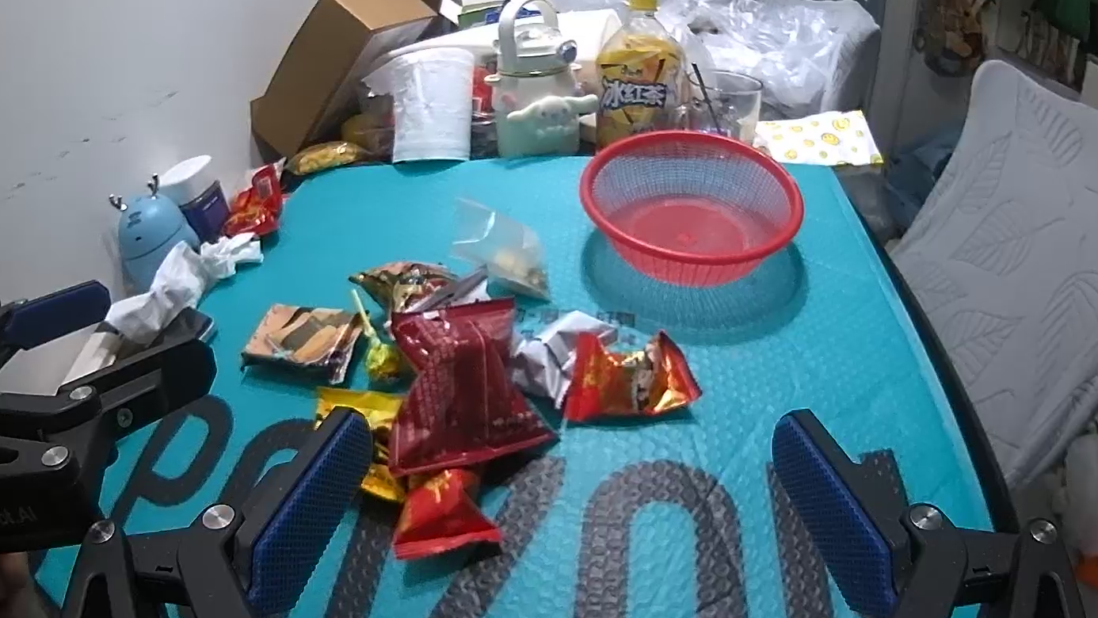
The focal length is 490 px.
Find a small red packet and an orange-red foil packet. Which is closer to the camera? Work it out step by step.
Small red packet: pixel (462, 413), depth ≈ 23.5 cm
Orange-red foil packet: pixel (651, 380), depth ≈ 27.7 cm
Compare the depths: 23.5 < 27.7
Answer: small red packet
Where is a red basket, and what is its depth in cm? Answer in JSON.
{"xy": [691, 209], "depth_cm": 44.4}
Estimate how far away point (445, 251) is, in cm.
41.6
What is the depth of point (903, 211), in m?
1.483
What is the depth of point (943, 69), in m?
1.420
